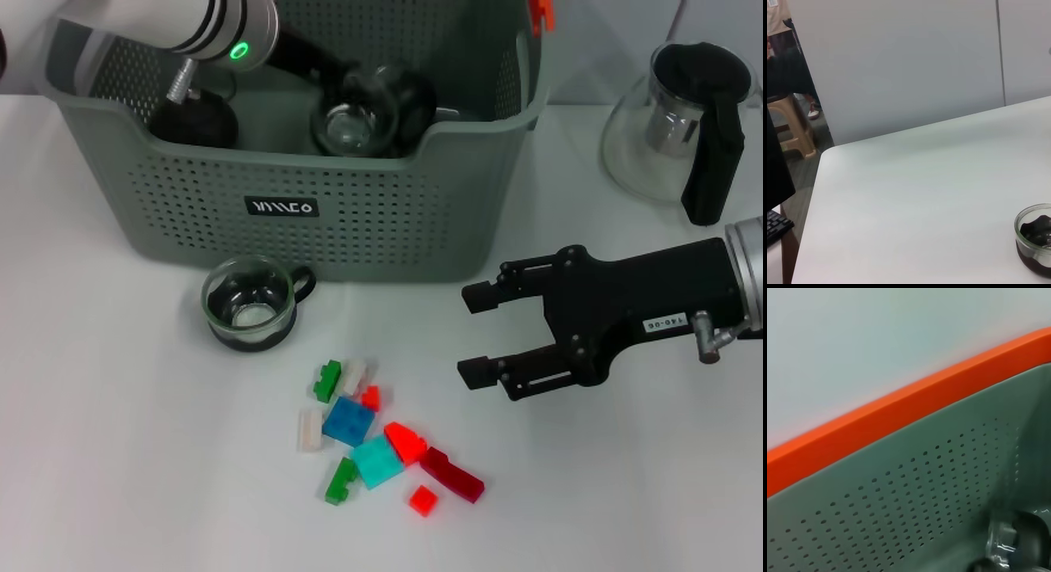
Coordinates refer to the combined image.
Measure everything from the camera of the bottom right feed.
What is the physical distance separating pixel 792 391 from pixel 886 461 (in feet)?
0.248

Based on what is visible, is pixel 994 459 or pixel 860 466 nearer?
pixel 860 466

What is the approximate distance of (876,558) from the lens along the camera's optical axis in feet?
0.957

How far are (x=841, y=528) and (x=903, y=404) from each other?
0.322 feet

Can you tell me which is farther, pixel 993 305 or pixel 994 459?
pixel 994 459

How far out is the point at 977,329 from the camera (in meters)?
0.233

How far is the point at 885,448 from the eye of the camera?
22.9 centimetres

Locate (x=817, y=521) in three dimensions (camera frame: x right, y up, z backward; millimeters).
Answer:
(-58, -58, -234)

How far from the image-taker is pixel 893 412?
0.218 meters

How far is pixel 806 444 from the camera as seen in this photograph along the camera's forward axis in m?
0.202

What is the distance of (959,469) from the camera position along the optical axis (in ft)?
0.913

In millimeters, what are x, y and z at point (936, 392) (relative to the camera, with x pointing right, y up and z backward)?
(17, 24, -226)

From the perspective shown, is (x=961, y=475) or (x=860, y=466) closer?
(x=860, y=466)

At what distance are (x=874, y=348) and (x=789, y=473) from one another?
8.5 cm

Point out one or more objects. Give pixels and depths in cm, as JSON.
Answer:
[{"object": "cup", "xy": [1016, 548], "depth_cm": 26.8}]

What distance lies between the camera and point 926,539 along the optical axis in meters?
0.309

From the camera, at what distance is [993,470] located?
11.79 inches

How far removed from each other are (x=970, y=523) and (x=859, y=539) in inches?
4.33
